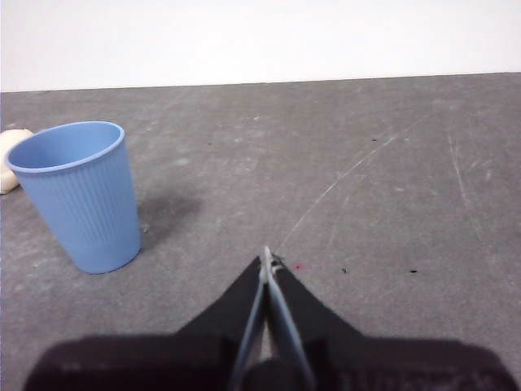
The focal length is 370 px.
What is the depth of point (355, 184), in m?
0.397
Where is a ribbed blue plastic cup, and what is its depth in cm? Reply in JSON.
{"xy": [71, 169], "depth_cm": 23.7}
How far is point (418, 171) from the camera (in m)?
0.411
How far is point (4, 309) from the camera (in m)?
0.280
